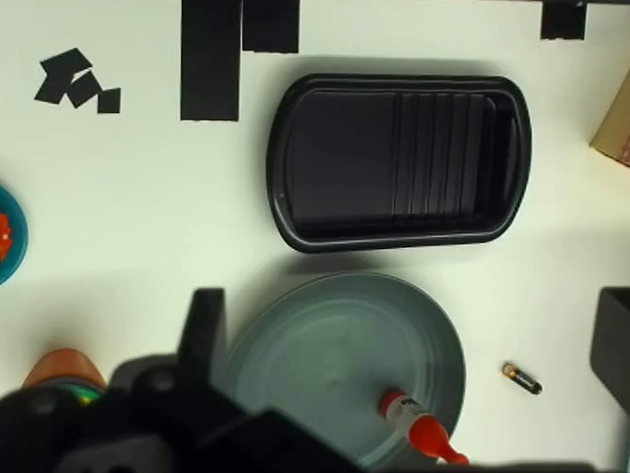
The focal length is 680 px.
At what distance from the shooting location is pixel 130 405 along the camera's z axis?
0.11 m

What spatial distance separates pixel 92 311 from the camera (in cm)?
57.7

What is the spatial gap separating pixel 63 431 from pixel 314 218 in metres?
0.51

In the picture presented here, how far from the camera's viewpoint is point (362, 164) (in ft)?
2.01

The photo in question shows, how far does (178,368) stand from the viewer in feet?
0.39

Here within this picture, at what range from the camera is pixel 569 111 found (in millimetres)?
683

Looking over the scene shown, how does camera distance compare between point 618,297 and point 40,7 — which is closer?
point 618,297

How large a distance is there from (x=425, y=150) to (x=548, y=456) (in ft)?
1.29

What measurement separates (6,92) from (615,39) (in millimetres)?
560

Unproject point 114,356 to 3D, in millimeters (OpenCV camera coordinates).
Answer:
(-177, 106, 594)

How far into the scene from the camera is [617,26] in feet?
2.22

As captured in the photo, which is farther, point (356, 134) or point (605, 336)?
point (356, 134)

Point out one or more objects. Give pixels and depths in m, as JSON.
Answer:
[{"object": "bottle", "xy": [417, 424], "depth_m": 0.594}, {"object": "plate", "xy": [327, 341], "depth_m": 0.646}, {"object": "counter", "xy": [115, 184], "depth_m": 0.555}]

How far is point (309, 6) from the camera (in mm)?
573

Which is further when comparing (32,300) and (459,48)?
(459,48)

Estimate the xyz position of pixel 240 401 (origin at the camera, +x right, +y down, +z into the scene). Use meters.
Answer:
(-0.069, 0.151, 0.628)

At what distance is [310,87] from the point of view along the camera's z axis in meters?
0.57

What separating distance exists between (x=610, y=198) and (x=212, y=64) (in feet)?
1.44
